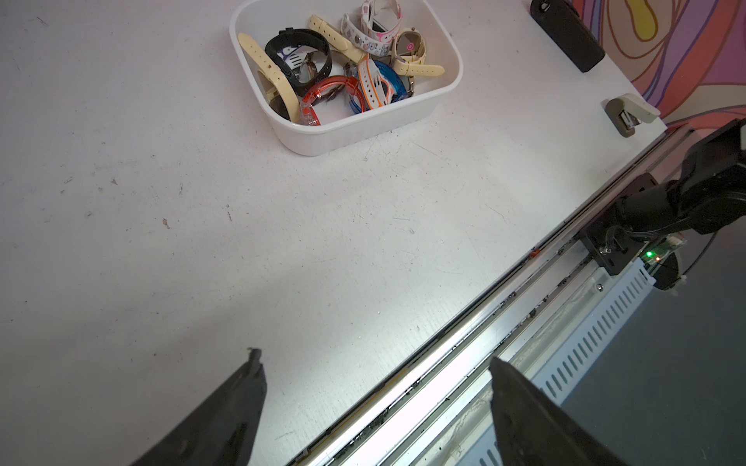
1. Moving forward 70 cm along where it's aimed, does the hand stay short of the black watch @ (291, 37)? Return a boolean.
False
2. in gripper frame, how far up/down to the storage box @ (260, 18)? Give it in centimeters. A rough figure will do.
15 up
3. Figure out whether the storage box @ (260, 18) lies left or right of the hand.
left
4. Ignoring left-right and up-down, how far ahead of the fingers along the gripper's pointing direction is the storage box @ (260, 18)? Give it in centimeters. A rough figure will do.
28
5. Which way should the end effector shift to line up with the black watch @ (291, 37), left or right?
left
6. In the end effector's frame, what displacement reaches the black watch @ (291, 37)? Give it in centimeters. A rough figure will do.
9 left, 14 up, 30 forward
